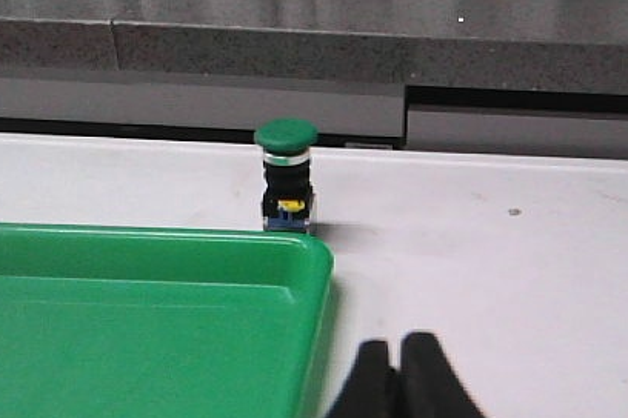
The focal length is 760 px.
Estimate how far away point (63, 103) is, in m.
0.623
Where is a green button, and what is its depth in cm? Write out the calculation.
Location: (282, 136)
Edges: (254, 136), (316, 136)
Apparent size = 316 - 254 = 62 px
Real size ≈ 3.6 cm
Depth = focal length × real size / apparent size = 760 × 3.6 / 62 = 44.1 cm
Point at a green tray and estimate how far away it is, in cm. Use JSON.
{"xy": [111, 381], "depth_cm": 37.2}
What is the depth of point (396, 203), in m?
0.535
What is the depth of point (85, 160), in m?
0.585
